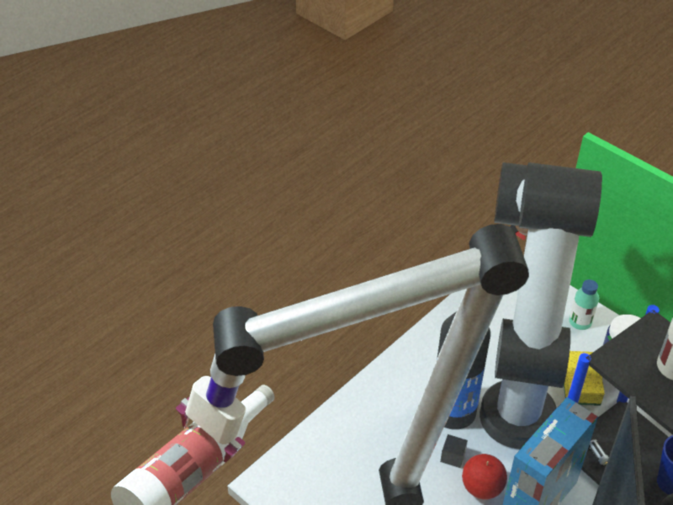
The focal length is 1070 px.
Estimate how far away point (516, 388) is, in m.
1.91
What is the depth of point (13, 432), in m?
2.72
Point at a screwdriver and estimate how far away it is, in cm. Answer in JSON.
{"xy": [598, 452], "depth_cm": 194.7}
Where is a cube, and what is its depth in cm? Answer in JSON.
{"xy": [453, 450], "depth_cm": 193.4}
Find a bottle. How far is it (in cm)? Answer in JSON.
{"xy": [585, 305], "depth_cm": 213.7}
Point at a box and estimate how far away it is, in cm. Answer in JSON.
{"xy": [551, 457], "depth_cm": 173.1}
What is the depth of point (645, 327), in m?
1.84
